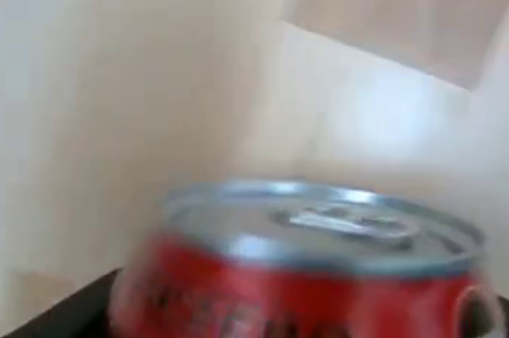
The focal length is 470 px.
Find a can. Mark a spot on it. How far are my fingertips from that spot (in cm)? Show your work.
Where the fingertips would meet: pixel (287, 292), depth ≈ 10.9 cm
Can: pixel (310, 331), depth ≈ 6.3 cm
Forward = object depth − fingertip depth = 6.3 − 10.9 = -4.6 cm
Right of the fingertips ≈ -0.1 cm
Down from the fingertips ≈ -0.3 cm
Total distance = √(forward² + right² + down²) = √((-4.6)² + (-0.1)² + (-0.3)²) = 4.6 cm
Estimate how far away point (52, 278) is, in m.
0.111
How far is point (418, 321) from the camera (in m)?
0.066
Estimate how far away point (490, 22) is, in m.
0.099
